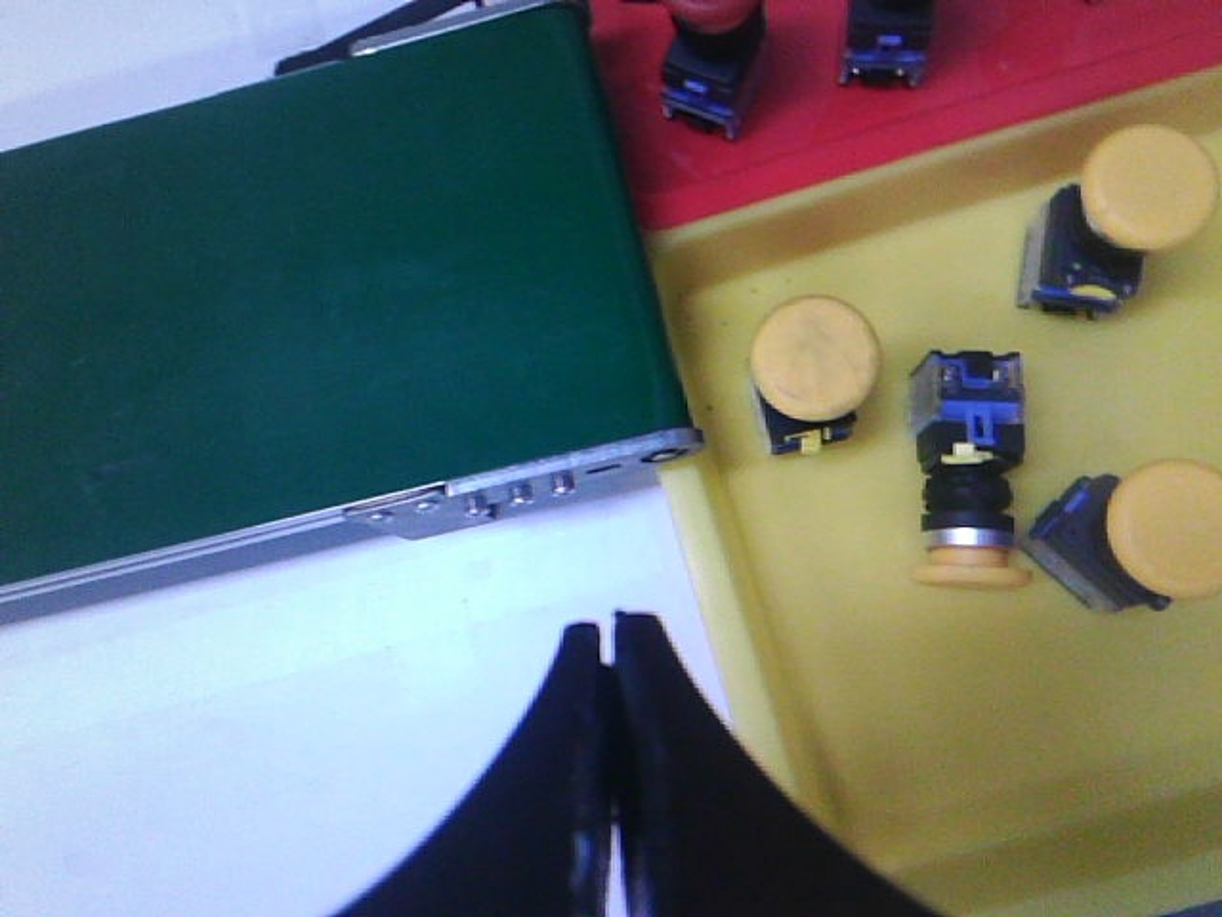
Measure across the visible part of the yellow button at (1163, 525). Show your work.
Physical span ~ 3.7 cm
Opposite edges: (1163, 461), (1163, 595)
Span in the image = 595 - 461 = 134 px
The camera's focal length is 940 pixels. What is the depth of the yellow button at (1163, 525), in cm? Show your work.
Distance = focal length * physical span / span in the image = 940 * 3.7 / 134 = 26.0 cm
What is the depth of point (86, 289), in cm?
31.1
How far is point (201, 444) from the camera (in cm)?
29.8
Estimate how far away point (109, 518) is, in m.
0.296
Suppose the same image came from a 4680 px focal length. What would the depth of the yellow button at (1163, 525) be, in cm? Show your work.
Distance = focal length * physical span / span in the image = 4680 * 3.7 / 134 = 129.2 cm
